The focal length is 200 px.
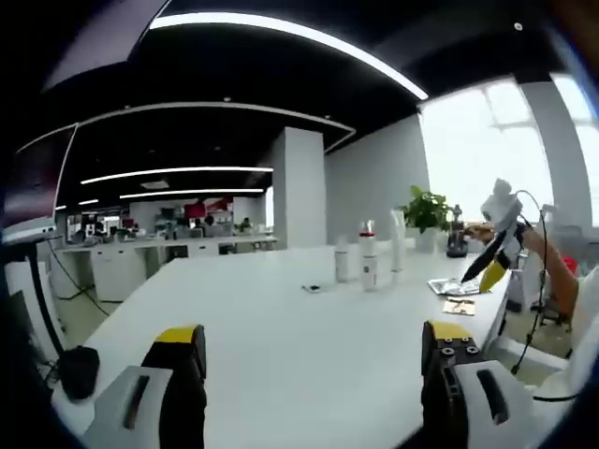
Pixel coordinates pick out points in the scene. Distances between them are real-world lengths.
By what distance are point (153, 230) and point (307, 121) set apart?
4.702 m

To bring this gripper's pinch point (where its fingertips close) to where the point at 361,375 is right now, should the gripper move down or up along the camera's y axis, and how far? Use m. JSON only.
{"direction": "down", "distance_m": 0.099}

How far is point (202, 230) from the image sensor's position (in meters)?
4.024

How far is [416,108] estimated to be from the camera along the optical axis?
82.25 inches

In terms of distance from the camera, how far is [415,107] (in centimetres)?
209.3

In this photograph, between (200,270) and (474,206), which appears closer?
(200,270)

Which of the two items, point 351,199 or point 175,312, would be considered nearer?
point 175,312

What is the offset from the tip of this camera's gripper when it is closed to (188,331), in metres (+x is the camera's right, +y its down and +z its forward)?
(-0.063, 0.002, -0.040)

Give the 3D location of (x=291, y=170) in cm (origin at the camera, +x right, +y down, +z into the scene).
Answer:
(-27.6, -101.0, 296.1)

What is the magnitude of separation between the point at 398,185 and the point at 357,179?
0.987 meters

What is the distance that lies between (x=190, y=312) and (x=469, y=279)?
552mm

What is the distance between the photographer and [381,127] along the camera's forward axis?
2.769m

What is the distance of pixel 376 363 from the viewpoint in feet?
0.611

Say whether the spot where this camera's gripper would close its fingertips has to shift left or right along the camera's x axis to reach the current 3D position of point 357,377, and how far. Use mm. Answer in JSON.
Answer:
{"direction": "right", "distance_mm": 53}

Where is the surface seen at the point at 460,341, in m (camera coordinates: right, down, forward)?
(0.070, 0.049, 0.062)

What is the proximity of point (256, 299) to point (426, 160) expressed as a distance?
8.719 feet

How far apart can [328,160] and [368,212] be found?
1815 millimetres

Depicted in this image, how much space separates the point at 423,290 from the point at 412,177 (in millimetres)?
2493

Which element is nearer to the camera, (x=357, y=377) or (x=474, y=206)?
(x=357, y=377)

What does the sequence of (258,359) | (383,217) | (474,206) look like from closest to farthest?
(258,359), (474,206), (383,217)

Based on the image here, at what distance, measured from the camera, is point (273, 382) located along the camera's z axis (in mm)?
164

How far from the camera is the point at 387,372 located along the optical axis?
0.166 metres

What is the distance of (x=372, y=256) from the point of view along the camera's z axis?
1.404 ft

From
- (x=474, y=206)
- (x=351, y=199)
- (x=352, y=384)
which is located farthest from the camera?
(x=351, y=199)

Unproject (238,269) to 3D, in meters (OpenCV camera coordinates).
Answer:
(-0.270, 0.130, 0.711)

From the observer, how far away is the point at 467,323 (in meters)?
0.218

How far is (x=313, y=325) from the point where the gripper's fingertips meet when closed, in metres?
0.199
